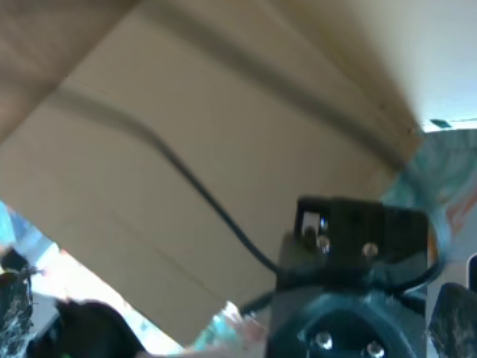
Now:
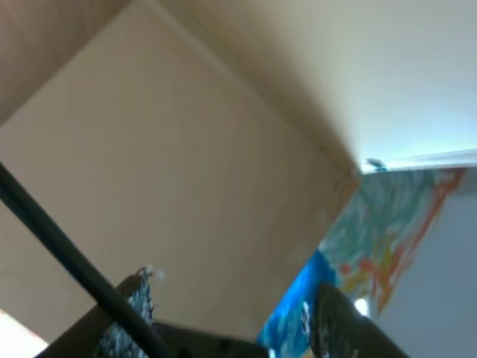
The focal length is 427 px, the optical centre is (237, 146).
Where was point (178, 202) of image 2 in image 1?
[235, 157]
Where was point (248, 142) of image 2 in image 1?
[306, 98]
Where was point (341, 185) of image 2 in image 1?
[400, 144]
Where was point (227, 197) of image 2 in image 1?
[283, 153]
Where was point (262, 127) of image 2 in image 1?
[321, 83]
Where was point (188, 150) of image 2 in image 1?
[245, 105]
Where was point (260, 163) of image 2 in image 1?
[317, 120]
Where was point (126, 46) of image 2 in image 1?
out of view
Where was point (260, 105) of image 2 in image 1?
[319, 60]
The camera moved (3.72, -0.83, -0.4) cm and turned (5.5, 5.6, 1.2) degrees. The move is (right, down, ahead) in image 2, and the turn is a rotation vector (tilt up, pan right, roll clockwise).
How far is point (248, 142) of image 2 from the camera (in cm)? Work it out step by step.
In image 1: (306, 98)
Lens distortion: small
With the camera's turn undone = (306, 98) rotated by (-5.5, -5.6, -1.2) degrees = (263, 139)
Shift in x = 263 − 248 = 15 px
Pixels from centre = 263 − 237 = 26 px
Depth = (focal length × move right − pixels from centre × move ahead) / shift = (427 × 3.72 − 26 × (-0.4)) / 15 = (1588.44 − (-10.4)) / 15 = 1598.84 / 15 = 106.6 cm
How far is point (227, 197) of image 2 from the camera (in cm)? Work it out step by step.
In image 1: (283, 153)
Lens distortion: small
With the camera's turn undone = (283, 153) rotated by (-5.5, -5.6, -1.2) degrees = (242, 194)
Shift in x = 242 − 227 = 15 px
Pixels from centre = 242 − 237 = 5 px
Depth = (focal length × move right − pixels from centre × move ahead) / shift = (427 × 3.72 − 5 × (-0.4)) / 15 = (1588.44 − (-2)) / 15 = 1590.44 / 15 = 106.0 cm
